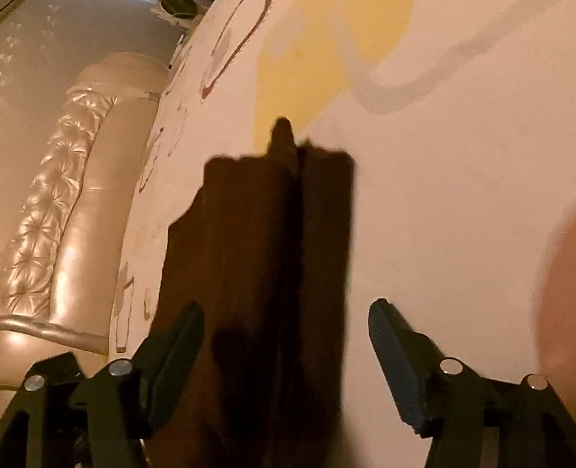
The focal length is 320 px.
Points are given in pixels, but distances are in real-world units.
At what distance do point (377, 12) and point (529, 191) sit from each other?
13.5 cm

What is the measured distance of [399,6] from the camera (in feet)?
0.409

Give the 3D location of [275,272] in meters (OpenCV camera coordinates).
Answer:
(-0.005, 0.016, 0.132)

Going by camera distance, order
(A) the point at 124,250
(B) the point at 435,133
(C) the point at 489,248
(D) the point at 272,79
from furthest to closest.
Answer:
(A) the point at 124,250
(D) the point at 272,79
(B) the point at 435,133
(C) the point at 489,248

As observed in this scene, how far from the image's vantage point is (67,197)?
111.0 centimetres

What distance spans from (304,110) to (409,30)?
85 mm

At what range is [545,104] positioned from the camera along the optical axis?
6.3cm

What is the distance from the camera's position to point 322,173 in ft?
0.468

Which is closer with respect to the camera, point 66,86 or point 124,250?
point 124,250

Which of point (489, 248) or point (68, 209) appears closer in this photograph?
point (489, 248)

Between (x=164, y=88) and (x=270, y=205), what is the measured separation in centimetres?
166.1

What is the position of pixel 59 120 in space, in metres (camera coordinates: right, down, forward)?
(-1.179, -0.577, 1.234)

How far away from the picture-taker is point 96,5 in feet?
5.744

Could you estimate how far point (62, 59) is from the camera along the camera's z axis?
1.460m

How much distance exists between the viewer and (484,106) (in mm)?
83

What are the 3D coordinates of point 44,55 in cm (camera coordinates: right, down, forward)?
(-167.6, -121.1, 140.7)

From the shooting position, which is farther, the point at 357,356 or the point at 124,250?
the point at 124,250

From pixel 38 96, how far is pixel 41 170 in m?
0.664

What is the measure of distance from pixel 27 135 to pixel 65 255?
85.1cm

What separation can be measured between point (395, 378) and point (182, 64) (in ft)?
4.576

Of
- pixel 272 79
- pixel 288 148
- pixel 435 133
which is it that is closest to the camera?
pixel 435 133

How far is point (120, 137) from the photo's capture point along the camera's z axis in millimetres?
1290

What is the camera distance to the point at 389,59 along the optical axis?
127 millimetres
